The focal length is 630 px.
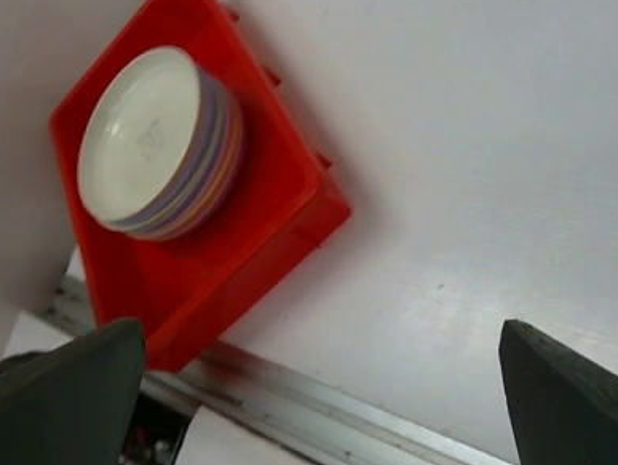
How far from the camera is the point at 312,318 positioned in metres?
0.576

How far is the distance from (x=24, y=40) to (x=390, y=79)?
508mm

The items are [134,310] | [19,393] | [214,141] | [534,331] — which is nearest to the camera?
[19,393]

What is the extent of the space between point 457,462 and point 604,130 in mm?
273

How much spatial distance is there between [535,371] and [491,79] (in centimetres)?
46.4

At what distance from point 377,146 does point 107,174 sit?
1.043ft

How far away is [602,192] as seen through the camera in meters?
0.447

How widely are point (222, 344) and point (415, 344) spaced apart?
0.734 feet

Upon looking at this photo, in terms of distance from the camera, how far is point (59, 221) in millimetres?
898

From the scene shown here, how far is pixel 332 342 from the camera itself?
55.3 centimetres

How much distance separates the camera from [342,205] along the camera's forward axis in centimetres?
56.8

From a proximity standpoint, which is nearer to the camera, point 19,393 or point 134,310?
point 19,393

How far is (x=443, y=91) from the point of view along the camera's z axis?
0.567 m

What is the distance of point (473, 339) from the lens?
1.550 feet

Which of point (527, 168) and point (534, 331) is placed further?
point (527, 168)

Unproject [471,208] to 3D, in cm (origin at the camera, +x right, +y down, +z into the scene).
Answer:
(13.4, -2.0, 51.0)

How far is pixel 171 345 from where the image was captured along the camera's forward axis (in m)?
0.596

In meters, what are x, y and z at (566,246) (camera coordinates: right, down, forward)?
(0.189, 0.011, 0.451)

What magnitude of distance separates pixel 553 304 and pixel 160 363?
368 mm

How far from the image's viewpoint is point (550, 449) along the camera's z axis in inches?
4.31

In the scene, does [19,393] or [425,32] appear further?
[425,32]

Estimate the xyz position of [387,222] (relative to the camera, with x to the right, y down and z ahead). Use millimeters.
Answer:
(70, -8, 557)

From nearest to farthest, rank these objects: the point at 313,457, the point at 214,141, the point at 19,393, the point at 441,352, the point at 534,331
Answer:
the point at 19,393 → the point at 534,331 → the point at 441,352 → the point at 313,457 → the point at 214,141
